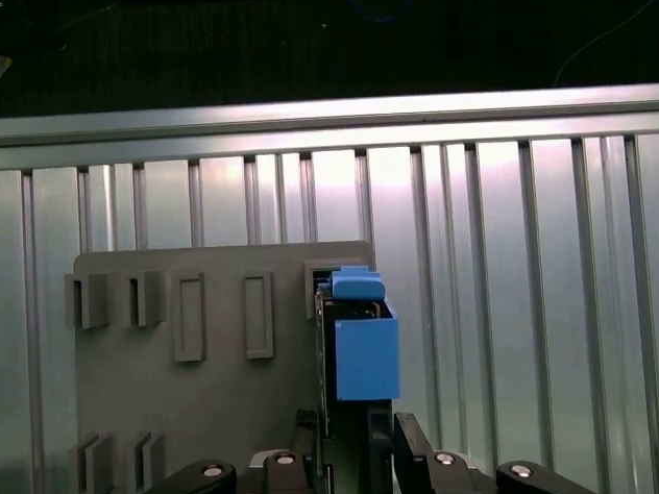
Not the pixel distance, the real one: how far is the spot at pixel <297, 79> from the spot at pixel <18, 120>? 897mm
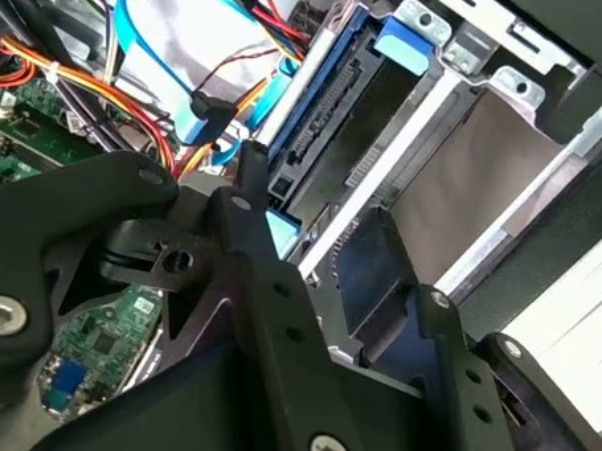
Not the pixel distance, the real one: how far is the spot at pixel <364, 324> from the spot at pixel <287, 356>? 55mm
